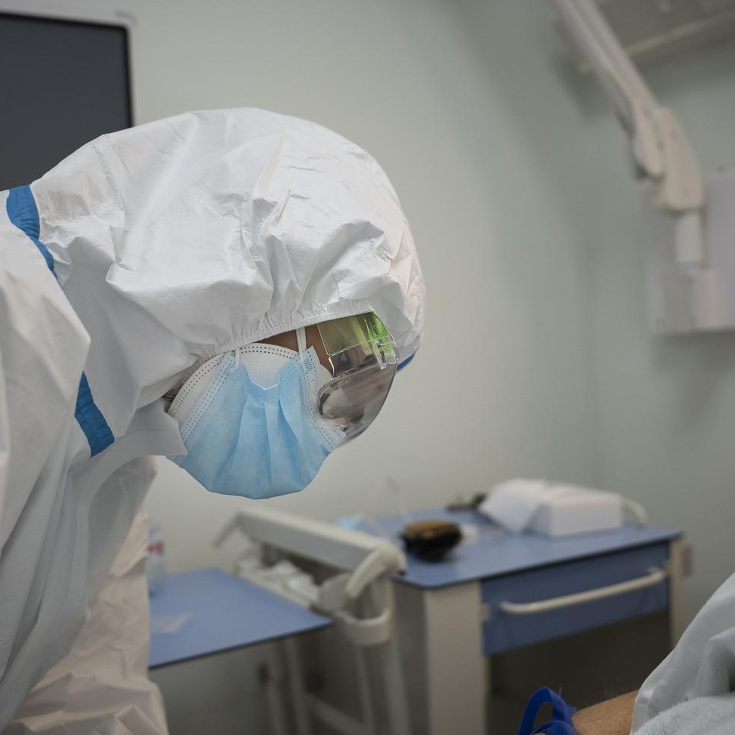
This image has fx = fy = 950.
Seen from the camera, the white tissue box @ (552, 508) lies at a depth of 127 centimeters.
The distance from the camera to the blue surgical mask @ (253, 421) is 72 centimeters.
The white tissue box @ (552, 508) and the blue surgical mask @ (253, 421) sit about 67 centimeters from each other.
